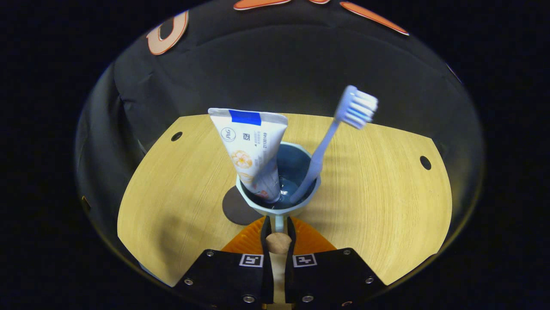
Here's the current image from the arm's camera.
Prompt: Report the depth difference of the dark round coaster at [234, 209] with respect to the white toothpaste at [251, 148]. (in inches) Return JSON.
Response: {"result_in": 5.0}

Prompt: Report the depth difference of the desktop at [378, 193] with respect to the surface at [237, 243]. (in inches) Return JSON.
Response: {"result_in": 4.8}

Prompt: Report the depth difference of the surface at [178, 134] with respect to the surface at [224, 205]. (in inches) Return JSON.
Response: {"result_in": 7.6}

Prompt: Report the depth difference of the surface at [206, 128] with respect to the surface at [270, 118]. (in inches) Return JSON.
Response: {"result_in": 12.9}

